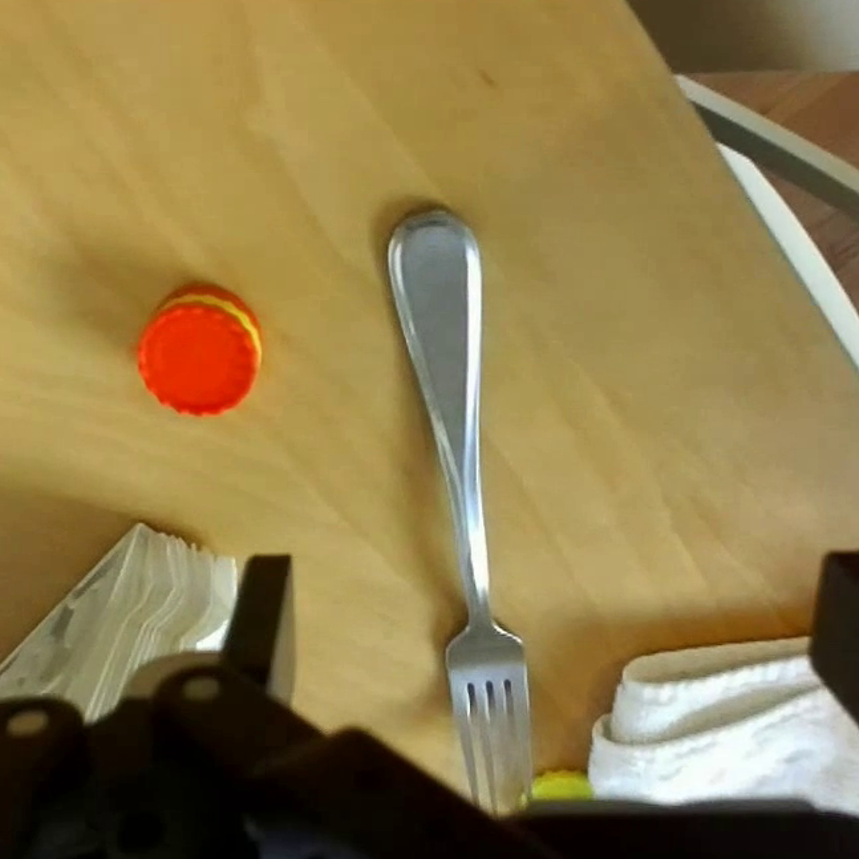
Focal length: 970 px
Can I get the width of the red-orange cap at pixel [201, 353]? (in millimeters)
33 millimetres.
Distance of the silver fork at pixel [456, 380] from the lens? (in millimeters)
273 millimetres.
Between the red-orange cap at pixel [201, 353] and the white cloth at pixel [744, 738], what's closest to the camera?
The red-orange cap.
